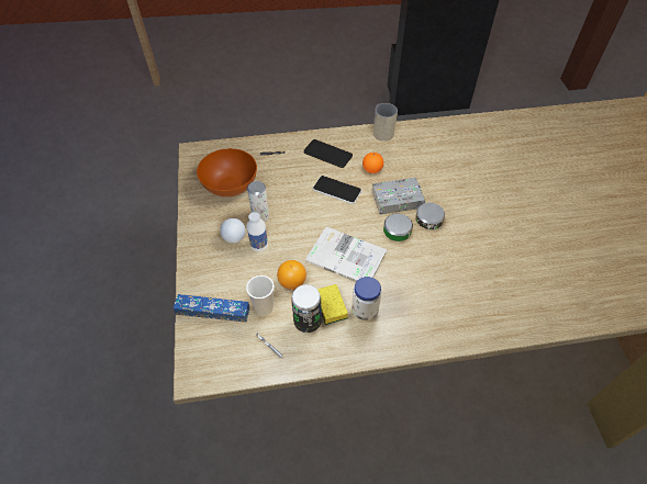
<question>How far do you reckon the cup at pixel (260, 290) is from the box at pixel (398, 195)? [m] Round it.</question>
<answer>0.5 m</answer>
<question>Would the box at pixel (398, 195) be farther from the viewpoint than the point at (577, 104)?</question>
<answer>Nope</answer>
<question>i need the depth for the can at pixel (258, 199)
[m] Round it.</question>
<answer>1.5 m</answer>
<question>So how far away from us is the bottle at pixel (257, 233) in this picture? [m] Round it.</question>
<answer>1.4 m</answer>
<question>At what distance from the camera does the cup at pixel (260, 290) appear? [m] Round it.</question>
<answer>1.3 m</answer>
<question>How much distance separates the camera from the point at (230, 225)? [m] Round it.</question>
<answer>1.5 m</answer>
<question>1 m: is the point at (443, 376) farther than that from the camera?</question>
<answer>Yep</answer>
